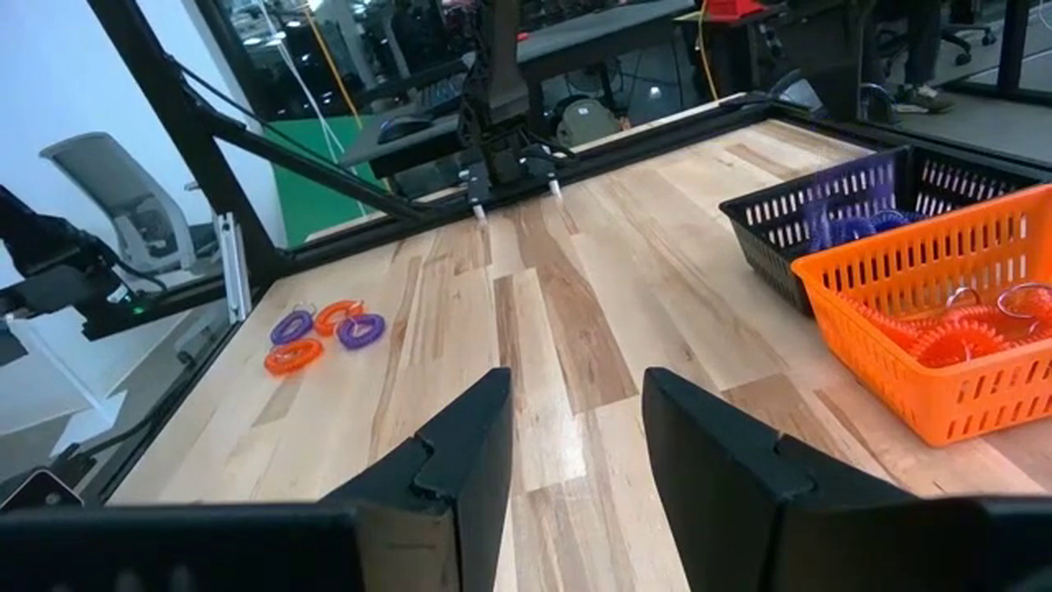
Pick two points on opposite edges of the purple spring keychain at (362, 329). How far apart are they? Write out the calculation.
True span ~ 4.4 cm
Opposite edges: (339, 338), (383, 323)
Apparent span = sqrt((383 - 339)**2 + (338 - 323)**2) = 46 px
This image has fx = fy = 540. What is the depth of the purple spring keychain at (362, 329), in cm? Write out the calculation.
Depth = focal length * true span / apparent span = 540 * 4.4 / 46 = 51.7 cm
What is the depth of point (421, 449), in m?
0.070
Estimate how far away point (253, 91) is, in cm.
344.8
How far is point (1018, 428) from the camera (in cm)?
23.8
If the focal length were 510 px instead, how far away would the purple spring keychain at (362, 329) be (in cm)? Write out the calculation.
Depth = focal length * true span / apparent span = 510 * 4.4 / 46 = 48.8 cm
